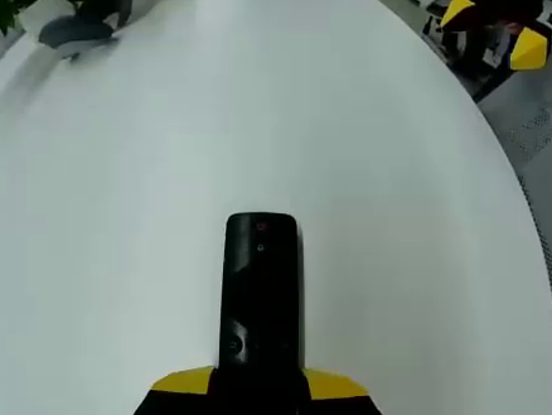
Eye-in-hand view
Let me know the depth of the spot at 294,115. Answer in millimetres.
about 202 mm
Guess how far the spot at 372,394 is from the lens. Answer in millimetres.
about 116 mm
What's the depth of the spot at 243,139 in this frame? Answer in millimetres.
about 190 mm
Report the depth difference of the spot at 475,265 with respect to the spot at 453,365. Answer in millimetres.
about 30 mm
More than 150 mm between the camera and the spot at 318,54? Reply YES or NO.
YES
